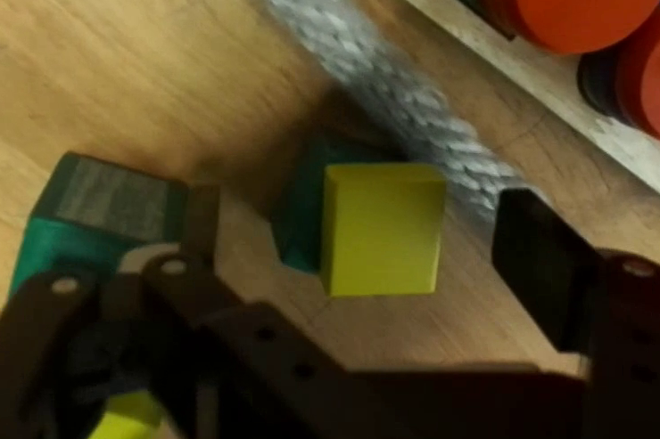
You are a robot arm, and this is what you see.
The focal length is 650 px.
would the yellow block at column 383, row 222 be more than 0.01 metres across Yes.
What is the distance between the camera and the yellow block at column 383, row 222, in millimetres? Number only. 153
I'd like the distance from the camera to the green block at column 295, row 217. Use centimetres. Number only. 17.0
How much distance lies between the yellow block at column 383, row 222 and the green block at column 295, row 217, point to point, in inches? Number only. 1.0
